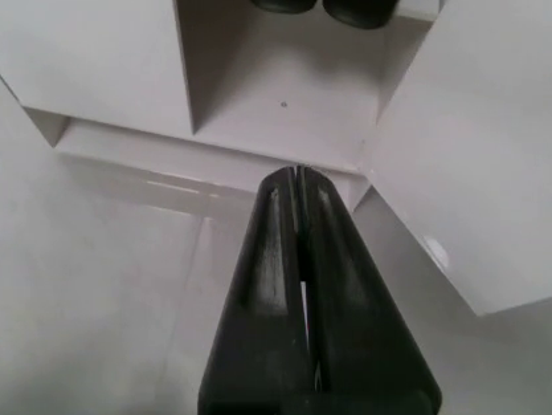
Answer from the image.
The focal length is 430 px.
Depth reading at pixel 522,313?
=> 70.4 cm.
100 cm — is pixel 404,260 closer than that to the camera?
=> Yes.
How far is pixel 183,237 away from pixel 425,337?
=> 41.5 cm.
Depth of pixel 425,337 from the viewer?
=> 67.9 cm.
